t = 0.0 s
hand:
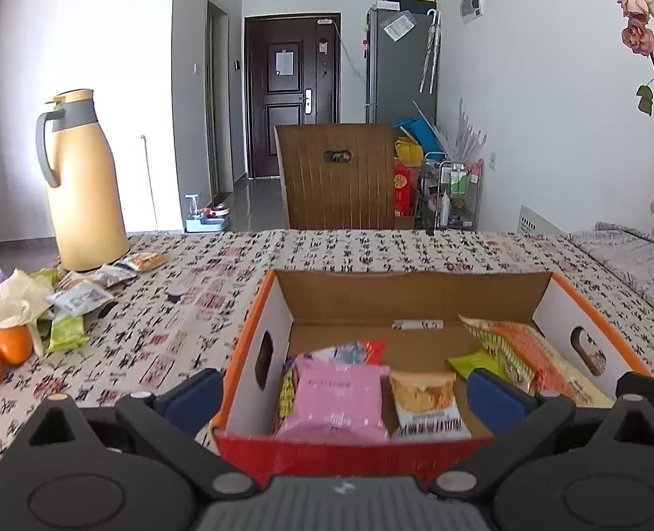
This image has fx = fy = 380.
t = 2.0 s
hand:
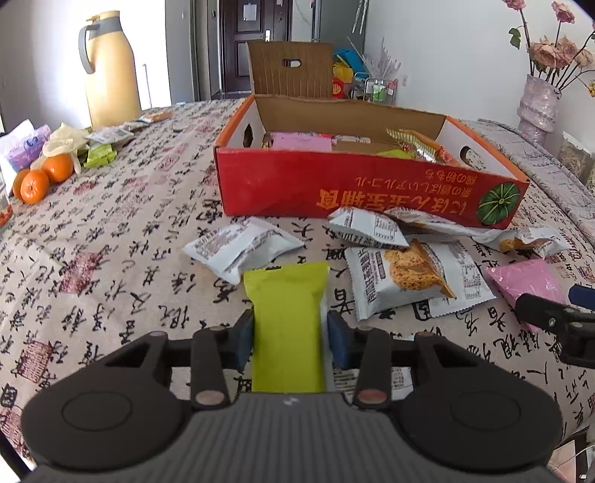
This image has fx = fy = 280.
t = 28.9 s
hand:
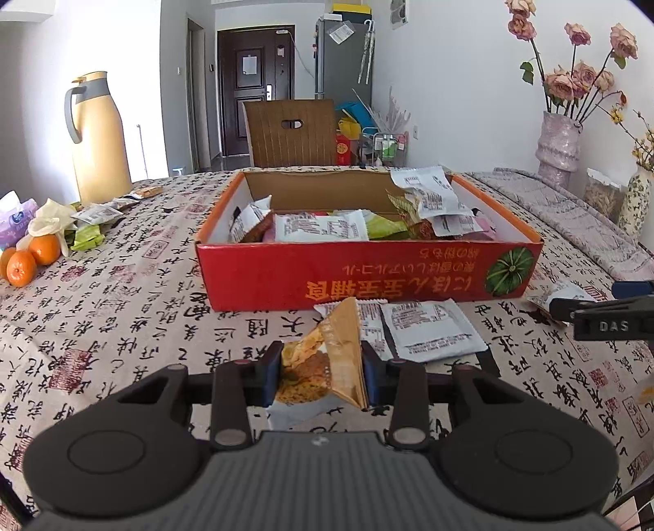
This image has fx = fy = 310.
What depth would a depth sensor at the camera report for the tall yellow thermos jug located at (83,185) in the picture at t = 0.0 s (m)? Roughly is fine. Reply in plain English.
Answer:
0.53 meters or so.
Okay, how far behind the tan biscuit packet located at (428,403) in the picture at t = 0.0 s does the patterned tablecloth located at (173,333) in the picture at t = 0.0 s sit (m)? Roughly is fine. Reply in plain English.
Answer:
Looks like 0.12 meters.
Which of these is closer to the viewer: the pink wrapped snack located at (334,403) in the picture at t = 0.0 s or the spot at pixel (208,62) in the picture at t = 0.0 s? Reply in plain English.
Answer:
The pink wrapped snack located at (334,403) in the picture at t = 0.0 s is nearer the lens.
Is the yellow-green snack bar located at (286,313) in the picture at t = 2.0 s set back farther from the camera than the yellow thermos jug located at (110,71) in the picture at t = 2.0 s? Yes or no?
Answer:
no
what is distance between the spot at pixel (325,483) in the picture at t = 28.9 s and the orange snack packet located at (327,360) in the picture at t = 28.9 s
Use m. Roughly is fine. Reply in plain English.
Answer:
Approximately 0.08 meters.
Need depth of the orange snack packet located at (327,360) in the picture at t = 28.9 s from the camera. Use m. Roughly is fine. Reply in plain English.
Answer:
Approximately 0.13 meters.
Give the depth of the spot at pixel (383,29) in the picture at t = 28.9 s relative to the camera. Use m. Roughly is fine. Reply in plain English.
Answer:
About 2.05 meters.
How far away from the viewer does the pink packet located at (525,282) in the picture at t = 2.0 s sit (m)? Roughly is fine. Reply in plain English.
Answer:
That's 0.17 meters.
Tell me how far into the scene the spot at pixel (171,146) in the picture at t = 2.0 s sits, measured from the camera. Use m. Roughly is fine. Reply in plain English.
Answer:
0.39 meters from the camera.
